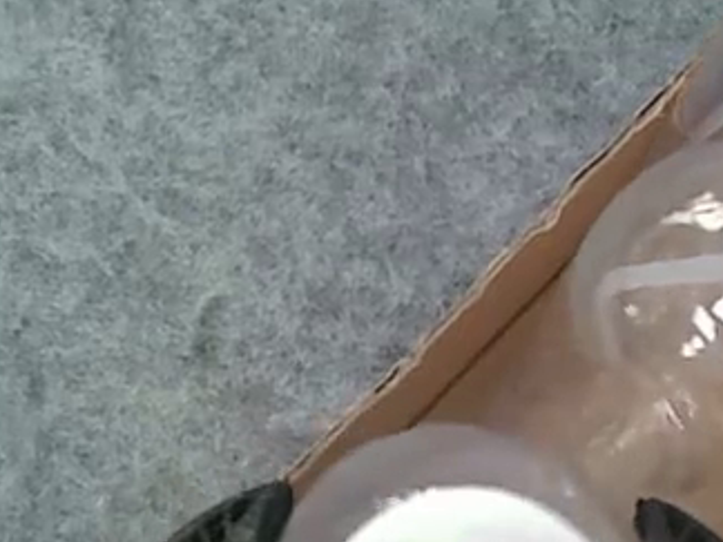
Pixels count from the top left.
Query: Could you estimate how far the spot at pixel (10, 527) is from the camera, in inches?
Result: 7.5
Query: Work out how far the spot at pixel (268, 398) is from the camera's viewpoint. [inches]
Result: 8.2
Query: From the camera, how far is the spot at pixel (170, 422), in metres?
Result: 0.203
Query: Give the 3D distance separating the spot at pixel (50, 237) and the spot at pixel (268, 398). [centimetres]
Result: 5.6
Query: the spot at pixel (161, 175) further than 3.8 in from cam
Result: yep
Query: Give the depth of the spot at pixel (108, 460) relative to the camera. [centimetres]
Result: 19.8
